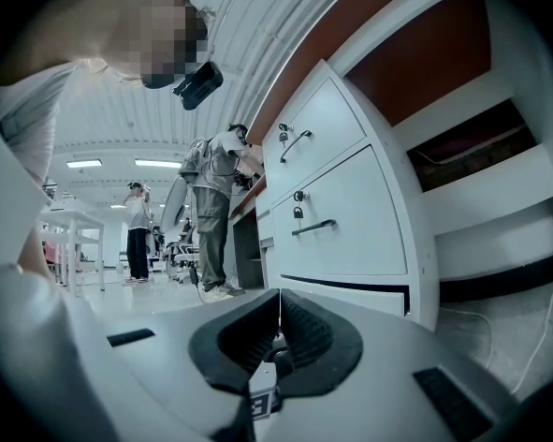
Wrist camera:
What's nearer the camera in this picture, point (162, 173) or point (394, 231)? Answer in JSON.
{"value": "point (394, 231)"}
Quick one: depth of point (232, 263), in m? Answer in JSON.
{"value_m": 1.39}
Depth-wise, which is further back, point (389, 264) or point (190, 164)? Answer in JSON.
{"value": "point (190, 164)"}
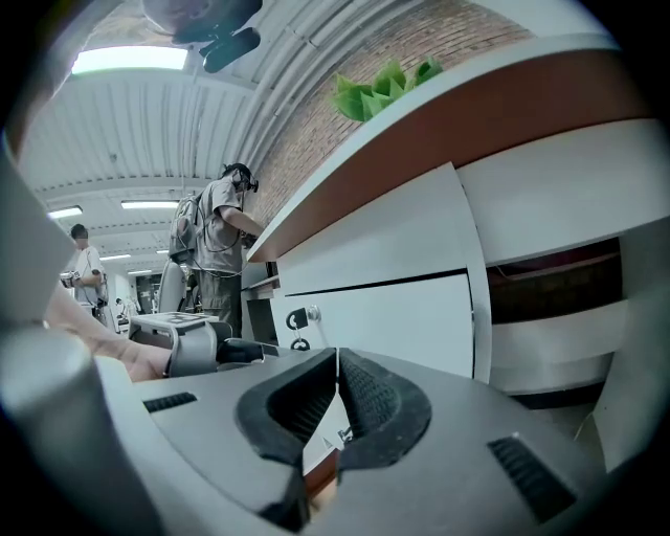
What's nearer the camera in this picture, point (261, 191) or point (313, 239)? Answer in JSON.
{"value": "point (313, 239)"}
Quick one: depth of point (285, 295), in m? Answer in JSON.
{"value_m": 0.31}
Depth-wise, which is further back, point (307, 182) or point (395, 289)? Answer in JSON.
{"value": "point (395, 289)"}
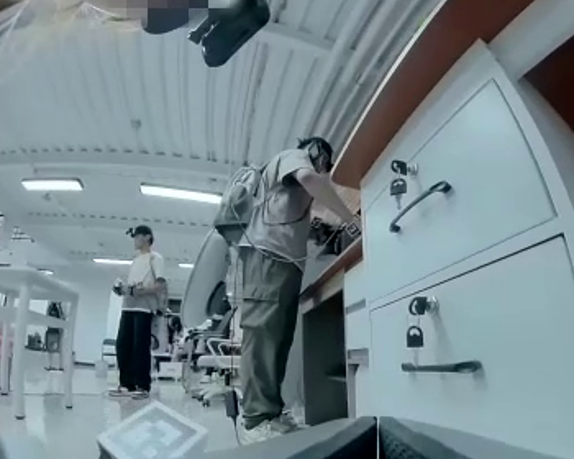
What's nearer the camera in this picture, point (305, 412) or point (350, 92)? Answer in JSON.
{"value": "point (305, 412)"}
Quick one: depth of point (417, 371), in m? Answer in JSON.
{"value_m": 0.20}
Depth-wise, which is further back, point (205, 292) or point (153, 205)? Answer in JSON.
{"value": "point (153, 205)"}
